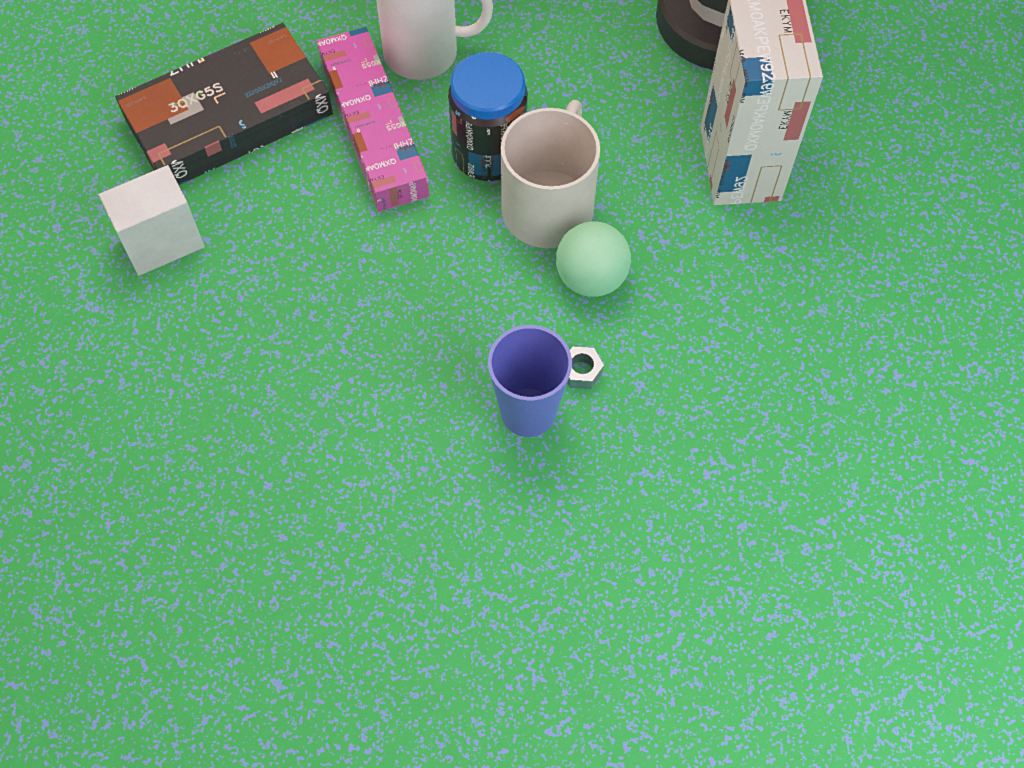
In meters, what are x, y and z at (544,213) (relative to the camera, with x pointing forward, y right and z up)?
(1.155, 0.029, 0.151)

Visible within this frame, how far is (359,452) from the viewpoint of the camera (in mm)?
1117

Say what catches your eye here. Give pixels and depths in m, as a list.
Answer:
- box [225, 104]: 1.232 m

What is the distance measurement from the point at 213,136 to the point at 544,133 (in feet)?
1.014

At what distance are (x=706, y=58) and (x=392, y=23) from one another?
1.013 feet

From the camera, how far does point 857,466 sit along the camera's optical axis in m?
1.113

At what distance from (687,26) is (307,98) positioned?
1.234 ft

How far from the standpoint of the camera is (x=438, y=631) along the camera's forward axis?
1.050 m

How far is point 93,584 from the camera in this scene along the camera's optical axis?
1066 mm

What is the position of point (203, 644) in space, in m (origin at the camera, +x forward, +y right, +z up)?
(1.044, -0.247, -0.209)

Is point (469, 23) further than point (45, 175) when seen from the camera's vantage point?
Yes

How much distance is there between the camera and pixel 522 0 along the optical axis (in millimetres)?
1336

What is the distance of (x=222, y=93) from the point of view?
123.8 centimetres

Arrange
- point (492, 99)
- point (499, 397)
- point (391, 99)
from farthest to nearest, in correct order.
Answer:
1. point (391, 99)
2. point (492, 99)
3. point (499, 397)

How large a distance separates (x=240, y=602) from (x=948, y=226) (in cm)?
72.5

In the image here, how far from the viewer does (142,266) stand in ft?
3.880

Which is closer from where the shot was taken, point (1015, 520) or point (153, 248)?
point (1015, 520)

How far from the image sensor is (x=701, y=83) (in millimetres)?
1290
